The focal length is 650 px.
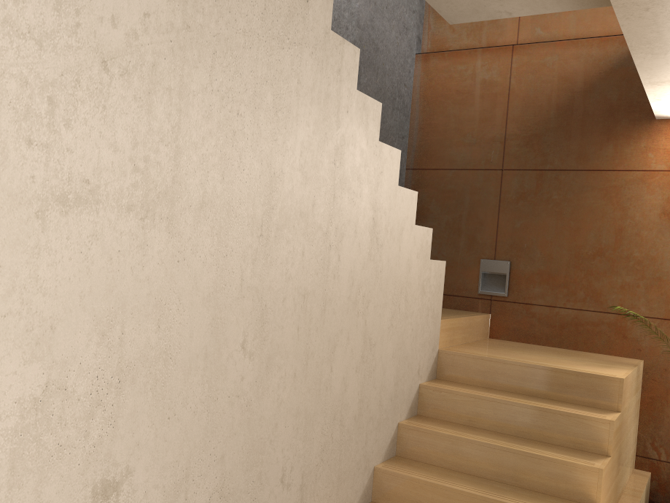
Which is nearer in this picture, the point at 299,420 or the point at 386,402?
the point at 299,420

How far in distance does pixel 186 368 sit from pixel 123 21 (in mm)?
1052

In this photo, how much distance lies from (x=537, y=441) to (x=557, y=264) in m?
1.59

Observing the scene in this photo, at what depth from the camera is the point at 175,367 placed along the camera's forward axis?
2036 mm

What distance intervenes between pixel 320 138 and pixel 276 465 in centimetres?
132

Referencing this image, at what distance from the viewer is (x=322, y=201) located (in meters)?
2.70

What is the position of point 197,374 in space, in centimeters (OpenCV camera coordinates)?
(-45, 41, 213)

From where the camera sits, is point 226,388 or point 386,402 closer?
point 226,388

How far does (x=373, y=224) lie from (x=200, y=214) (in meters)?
1.19

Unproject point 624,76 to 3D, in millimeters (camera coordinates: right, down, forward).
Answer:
(1975, -1194, 4405)

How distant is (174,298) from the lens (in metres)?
2.01

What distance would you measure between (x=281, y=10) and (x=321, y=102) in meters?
0.41

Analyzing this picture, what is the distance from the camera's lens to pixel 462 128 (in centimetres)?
499

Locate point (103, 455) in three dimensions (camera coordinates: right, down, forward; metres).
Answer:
(-0.65, 0.57, 1.82)

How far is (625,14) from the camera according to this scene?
2648 millimetres

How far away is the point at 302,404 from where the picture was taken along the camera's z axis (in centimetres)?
269

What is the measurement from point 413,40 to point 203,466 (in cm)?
398

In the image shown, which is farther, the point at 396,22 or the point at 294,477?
the point at 396,22

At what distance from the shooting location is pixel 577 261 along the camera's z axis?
4.50 meters

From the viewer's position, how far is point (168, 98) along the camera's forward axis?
1.94m

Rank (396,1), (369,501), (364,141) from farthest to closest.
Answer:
(396,1)
(369,501)
(364,141)

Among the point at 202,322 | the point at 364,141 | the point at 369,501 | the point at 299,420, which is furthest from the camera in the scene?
the point at 369,501

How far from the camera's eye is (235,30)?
2.17 meters
